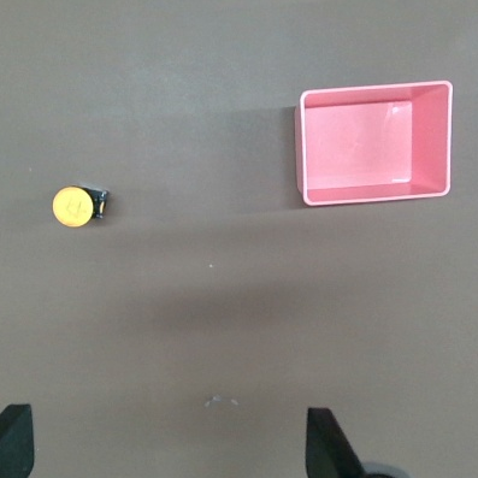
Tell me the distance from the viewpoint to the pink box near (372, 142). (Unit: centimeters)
roughly 51 cm
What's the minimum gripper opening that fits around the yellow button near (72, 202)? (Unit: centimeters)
roughly 4 cm
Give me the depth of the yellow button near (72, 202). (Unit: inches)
roughly 18 in
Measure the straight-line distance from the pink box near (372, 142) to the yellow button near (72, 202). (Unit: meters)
roughly 0.33 m
